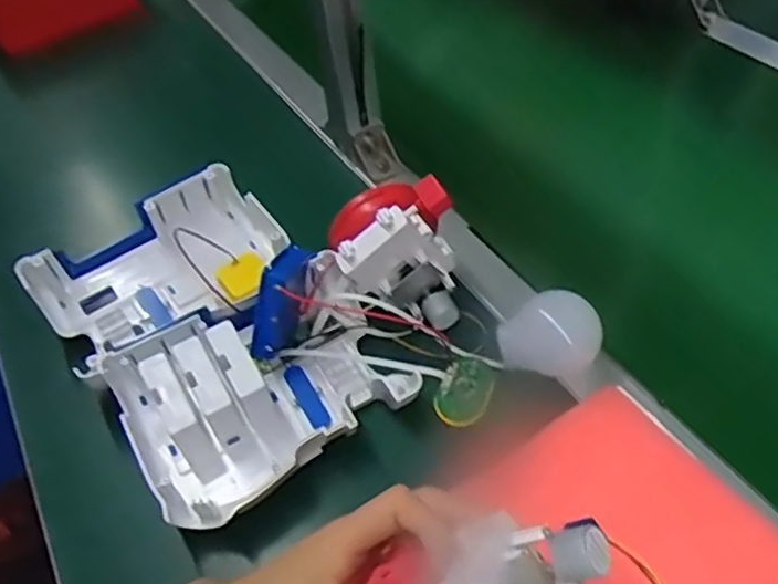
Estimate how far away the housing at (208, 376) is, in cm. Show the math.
Opposite edges: (142, 200), (305, 463)
Physical span ≈ 23.3 cm
Span in pixels = √((305 - 142)² + (463 - 200)²) = 309 px
Focal length ≈ 710 px
Depth = focal length × physical span / span in pixels = 710 × 23.3 / 309 = 53.5 cm
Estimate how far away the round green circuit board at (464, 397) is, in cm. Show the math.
Opposite edges: (481, 361), (449, 425)
Physical span ≈ 5.2 cm
Span in pixels = √((481 - 449)² + (425 - 361)²) = 72 px
Depth = focal length × physical span / span in pixels = 710 × 5.2 / 72 = 51.3 cm
